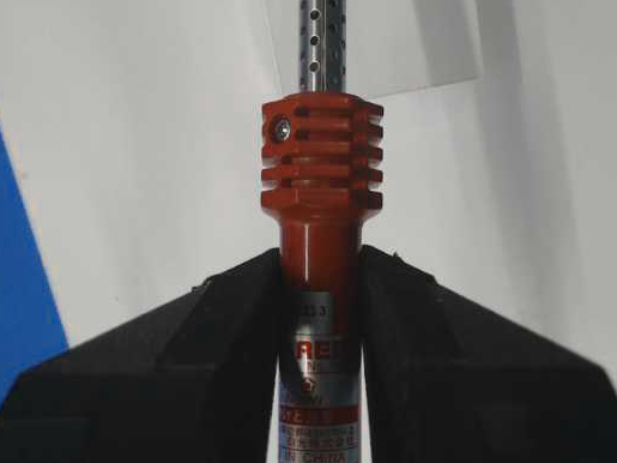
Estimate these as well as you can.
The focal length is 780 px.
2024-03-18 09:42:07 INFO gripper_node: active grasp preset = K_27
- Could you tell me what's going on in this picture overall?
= A red-handled tool that looks like a soldering iron, with a perforated metal sleeve, is positioned between the dark fingers of a gripper. Its handle has a ribbed section and a printed label. Behind it is a mostly white surface with a strip of blue along the left side.
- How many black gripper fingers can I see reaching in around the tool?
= Two fingers
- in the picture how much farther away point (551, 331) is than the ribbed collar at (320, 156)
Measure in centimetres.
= 10.0
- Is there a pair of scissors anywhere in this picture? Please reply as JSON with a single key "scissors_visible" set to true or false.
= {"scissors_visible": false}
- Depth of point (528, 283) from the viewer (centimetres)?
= 24.2
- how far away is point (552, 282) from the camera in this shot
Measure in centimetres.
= 24.2
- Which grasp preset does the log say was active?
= K_27
